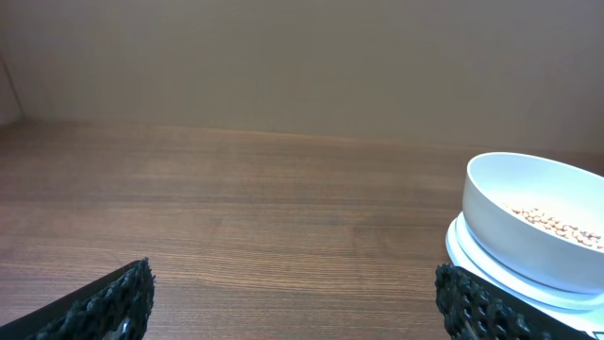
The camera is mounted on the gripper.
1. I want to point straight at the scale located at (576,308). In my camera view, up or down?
down
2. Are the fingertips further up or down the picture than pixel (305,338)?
up
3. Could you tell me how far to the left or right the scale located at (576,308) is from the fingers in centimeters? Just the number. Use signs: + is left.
-23.6
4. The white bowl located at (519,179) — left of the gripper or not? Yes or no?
no
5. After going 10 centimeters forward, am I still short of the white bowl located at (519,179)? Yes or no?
yes
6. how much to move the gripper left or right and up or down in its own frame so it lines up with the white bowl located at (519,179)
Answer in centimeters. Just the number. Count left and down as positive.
-25.9, 9.7
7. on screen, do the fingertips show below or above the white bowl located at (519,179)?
below
